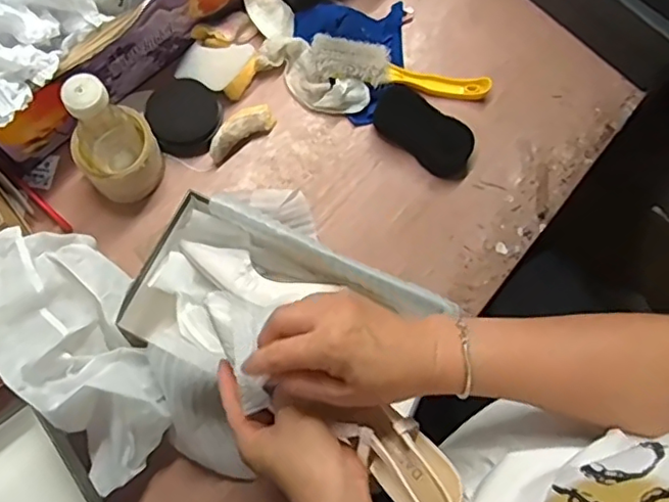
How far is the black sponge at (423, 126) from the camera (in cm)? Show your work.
Edges: (376, 101), (469, 163)
Physical size across the line of sight ≈ 13.8 cm
Size in pixels = sqrt((469 - 376)^2 + (163 - 101)^2) = 112 px
Focal length ≈ 590 px
Distance = focal length * physical size / size in pixels = 590 * 13.8 / 112 = 72.7 cm
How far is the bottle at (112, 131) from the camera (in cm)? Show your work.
Edges: (68, 78), (148, 198)
Physical size across the line of sight ≈ 15.2 cm
Size in pixels = sqrt((148 - 68)^2 + (198 - 78)^2) = 144 px
Distance = focal length * physical size / size in pixels = 590 * 15.2 / 144 = 62.3 cm
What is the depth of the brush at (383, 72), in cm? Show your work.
Edges: (310, 54), (492, 88)
Physical size across the line of sight ≈ 23.4 cm
Size in pixels = sqrt((492 - 310)^2 + (88 - 54)^2) = 185 px
Distance = focal length * physical size / size in pixels = 590 * 23.4 / 185 = 74.6 cm
